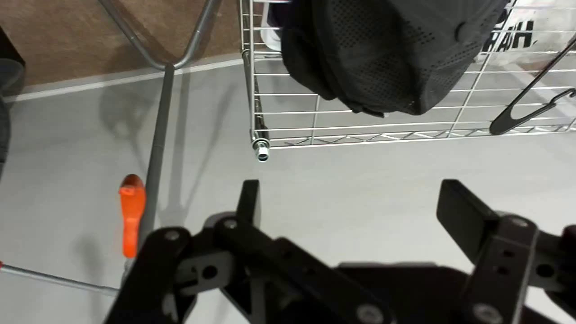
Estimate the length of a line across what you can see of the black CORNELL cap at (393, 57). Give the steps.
Real size ~ 20.0 cm
Edges: (283, 57), (473, 57)
Apparent size = 473 - 283 = 190 px
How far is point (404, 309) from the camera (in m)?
0.080
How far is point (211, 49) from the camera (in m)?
1.375
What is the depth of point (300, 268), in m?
0.086
